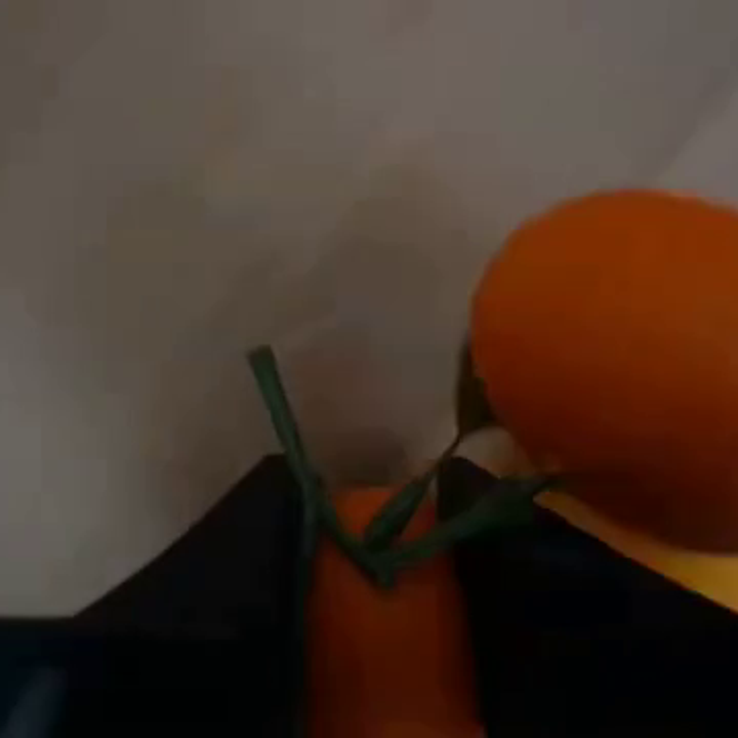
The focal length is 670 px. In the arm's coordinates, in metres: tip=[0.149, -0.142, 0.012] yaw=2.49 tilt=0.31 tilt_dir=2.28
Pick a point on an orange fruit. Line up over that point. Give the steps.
Orange fruit: pixel (392, 687)
Going straight down, the gripper lands at: (308, 405)
Gap right in the image ≈ -0.010 m (as if seen from straight overhead; perspective puts the point's pixel right of the landing spot)
Gap up in the image ≈ -0.006 m
Image right, in the arm's axes = (cos(yaw), sin(yaw)) = (cos(2.49), sin(2.49)) = (-0.795, 0.606)
Image up, in the arm's axes = (-sin(yaw), cos(yaw)) = (-0.606, -0.795)
Move = gap right × image right + gap up × image up = -0.010 × (-0.795, 0.606) + (-0.006) × (-0.606, -0.795) = (0.012, -0.001) m
Target = tip + move = (0.149, -0.142) + (0.012, -0.001) = (0.161, -0.143) m
Length of the move = √(0.012² + (-0.001)²) = 0.012 m
Lined up to begin with (within 0.02 m)? 0.012 < 0.02, so yes
